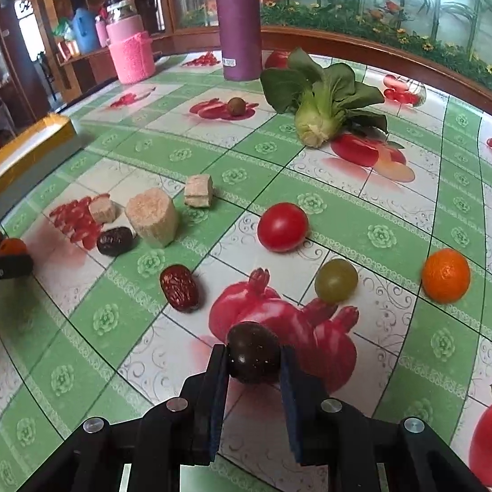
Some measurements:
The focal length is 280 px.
In reality, the dark plum is 2.2 cm wide.
The distance from the camera to the dark plum is 11.2 cm.
